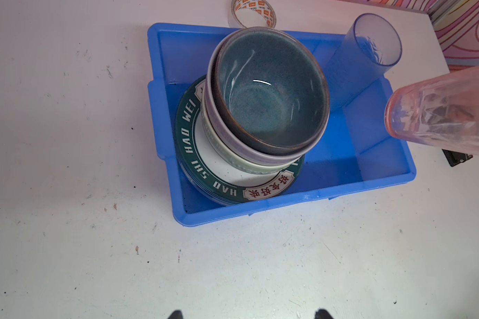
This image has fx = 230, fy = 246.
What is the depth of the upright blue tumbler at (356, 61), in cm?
33.1
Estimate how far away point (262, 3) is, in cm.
45.9
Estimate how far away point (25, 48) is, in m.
0.337
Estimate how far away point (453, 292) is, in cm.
45.0
